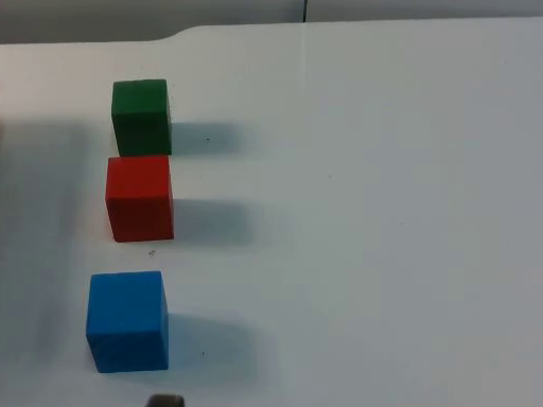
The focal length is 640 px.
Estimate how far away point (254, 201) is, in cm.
55.7
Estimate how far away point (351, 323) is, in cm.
46.7
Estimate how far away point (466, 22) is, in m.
0.738
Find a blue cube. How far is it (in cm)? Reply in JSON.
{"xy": [127, 321], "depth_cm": 41.5}
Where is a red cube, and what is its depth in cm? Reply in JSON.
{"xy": [141, 198], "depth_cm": 49.3}
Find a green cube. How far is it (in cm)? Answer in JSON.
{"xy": [141, 114], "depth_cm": 56.6}
